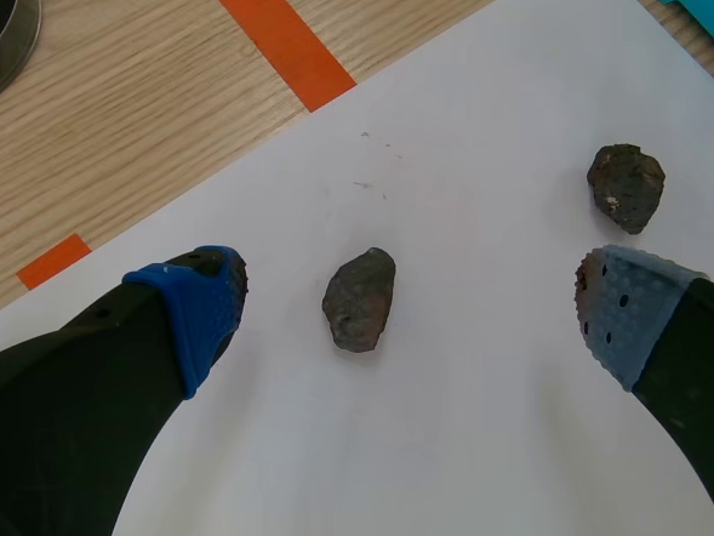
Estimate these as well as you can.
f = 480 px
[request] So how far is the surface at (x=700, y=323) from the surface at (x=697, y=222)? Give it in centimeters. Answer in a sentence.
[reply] A string stretched from the surface at (x=700, y=323) to the surface at (x=697, y=222) would measure 10.7 cm.
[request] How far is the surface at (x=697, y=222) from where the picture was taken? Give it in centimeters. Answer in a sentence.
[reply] Seen from the camera, the surface at (x=697, y=222) lies at a depth of 16.3 cm.
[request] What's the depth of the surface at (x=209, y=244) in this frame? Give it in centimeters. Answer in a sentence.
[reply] From the look of it, the surface at (x=209, y=244) is 14.7 cm from the camera.
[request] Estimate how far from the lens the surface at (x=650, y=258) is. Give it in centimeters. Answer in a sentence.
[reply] The distance from the camera to the surface at (x=650, y=258) is 9.5 cm.
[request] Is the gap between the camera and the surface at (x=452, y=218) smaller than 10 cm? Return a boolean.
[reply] false
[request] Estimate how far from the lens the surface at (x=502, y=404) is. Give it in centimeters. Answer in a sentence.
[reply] Relative to the camera, the surface at (x=502, y=404) sits at a depth of 14.2 cm.
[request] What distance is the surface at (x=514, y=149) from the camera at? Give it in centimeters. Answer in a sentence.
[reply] The surface at (x=514, y=149) lies at roughly 16.4 cm from the camera.
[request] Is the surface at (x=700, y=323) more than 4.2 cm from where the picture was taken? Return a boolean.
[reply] true
